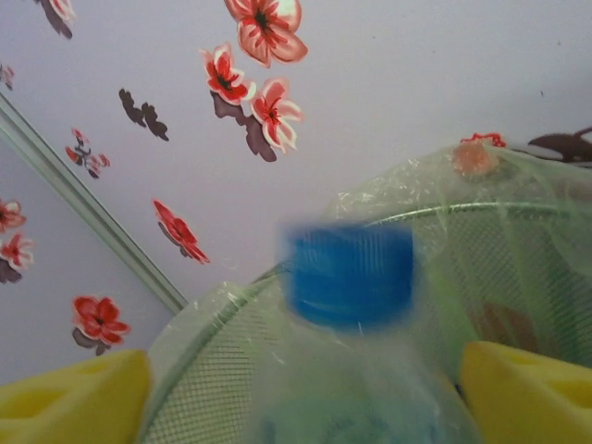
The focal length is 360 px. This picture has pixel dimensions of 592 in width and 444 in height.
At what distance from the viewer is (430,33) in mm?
180

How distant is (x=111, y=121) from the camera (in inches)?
16.39

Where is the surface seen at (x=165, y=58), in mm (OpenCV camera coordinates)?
(-111, -137, 298)

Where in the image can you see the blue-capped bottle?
[351,274]

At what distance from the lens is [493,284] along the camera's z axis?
215 millimetres

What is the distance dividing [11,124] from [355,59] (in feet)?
1.912

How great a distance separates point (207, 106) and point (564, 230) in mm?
268

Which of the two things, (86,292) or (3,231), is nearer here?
(3,231)

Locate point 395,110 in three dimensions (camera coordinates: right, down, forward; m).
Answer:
(0.058, -0.068, 0.217)

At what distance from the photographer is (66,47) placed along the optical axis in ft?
1.200

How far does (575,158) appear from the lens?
180mm

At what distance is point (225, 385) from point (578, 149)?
232mm

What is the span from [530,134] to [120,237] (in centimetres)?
64.6

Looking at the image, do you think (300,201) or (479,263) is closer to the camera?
(479,263)

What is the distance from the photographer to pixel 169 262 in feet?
2.049

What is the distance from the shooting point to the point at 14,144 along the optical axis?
0.559 meters

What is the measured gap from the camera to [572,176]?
0.164 m

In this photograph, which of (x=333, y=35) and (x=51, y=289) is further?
(x=51, y=289)
